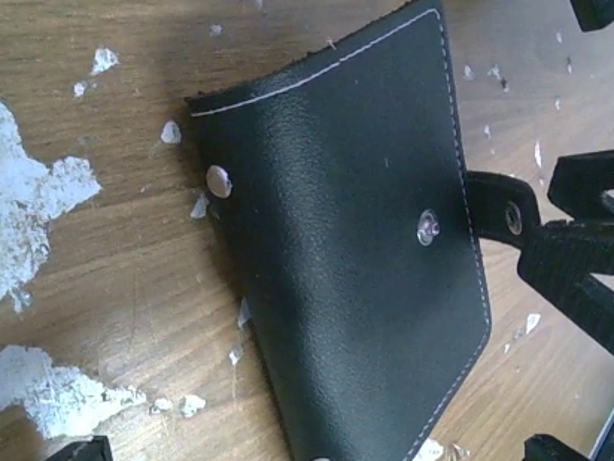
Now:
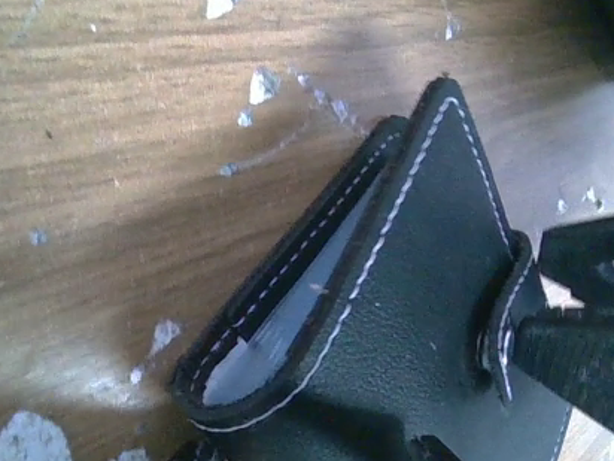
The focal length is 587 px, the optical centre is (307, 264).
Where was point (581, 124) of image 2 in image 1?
[484, 2]
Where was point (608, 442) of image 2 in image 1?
[525, 317]
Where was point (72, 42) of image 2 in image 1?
out of view
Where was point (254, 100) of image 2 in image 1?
out of view
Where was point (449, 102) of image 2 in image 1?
moved
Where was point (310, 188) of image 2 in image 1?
out of view
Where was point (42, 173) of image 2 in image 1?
out of view
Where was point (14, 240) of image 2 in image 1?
out of view
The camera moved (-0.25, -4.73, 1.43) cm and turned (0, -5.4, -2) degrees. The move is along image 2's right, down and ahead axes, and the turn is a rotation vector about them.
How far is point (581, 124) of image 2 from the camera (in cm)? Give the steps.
Same point in image 1: (484, 2)
Lens distortion: small
Without the rotation = (484, 2) rotated by (0, 5.4, 2) degrees = (556, 0)
Parallax in y = 0 - 124 = -124 px
Pixels from centre = 0 - 264 = -264 px
Depth = (focal length * move down - pixels from centre * move ahead) / parallax = (587 * (-4.73) - (-264) * 1.43) / (-124) = (-2776.51 - (-377.52)) / (-124) = -2398.99 / (-124) = 19.3 cm
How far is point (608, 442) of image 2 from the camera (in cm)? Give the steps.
Same point in image 1: (525, 317)
Lens distortion: small
Without the rotation = (525, 317) rotated by (0, 5.4, 2) degrees = (588, 328)
Parallax in y = 328 - 442 = -114 px
Pixels from centre = 328 - 264 = 64 px
Depth = (focal length * move down - pixels from centre * move ahead) / parallax = (587 * (-4.73) - 64 * 1.43) / (-114) = (-2776.51 - 91.52) / (-114) = -2868.03 / (-114) = 25.2 cm
